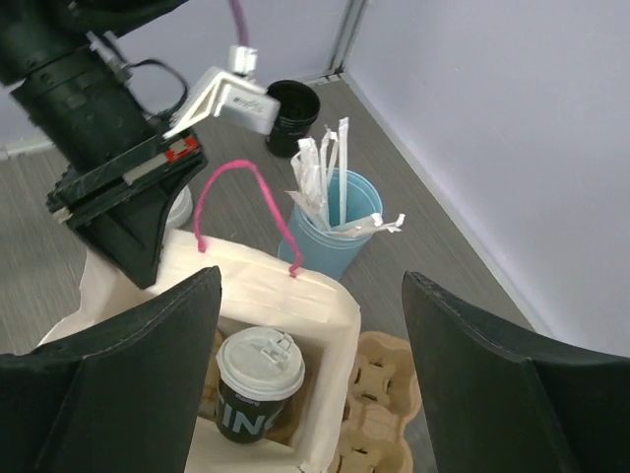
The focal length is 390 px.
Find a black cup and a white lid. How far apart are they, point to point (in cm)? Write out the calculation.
Black cup: pixel (243, 421), depth ~ 36.9 cm
White lid: pixel (261, 364), depth ~ 36.4 cm
Gap across the image ~ 6.0 cm
Depth gap = 36.9 - 36.4 = 0.5 cm
Distance = sqrt(gap across the image**2 + depth gap**2) = sqrt(6.0**2 + 0.5**2) = 6.0 cm
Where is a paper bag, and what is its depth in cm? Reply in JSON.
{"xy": [307, 305], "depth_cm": 31.4}
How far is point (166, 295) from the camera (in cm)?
11.6
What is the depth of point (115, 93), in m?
0.232
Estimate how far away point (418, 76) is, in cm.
69.7
